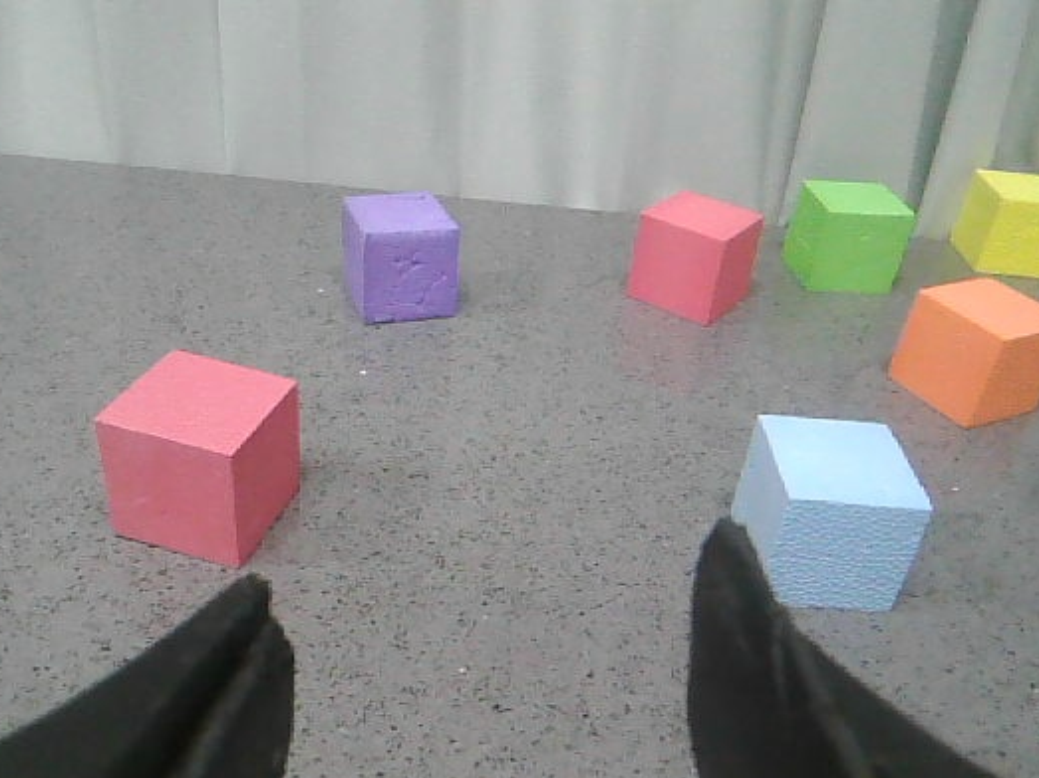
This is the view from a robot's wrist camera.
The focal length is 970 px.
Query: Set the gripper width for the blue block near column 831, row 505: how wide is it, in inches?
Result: 3.4 in
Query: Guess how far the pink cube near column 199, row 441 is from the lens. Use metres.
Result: 0.385 m
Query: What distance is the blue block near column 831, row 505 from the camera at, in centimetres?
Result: 39.4 cm
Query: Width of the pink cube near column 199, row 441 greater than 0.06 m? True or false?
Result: True
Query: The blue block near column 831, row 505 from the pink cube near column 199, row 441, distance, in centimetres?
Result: 25.3 cm
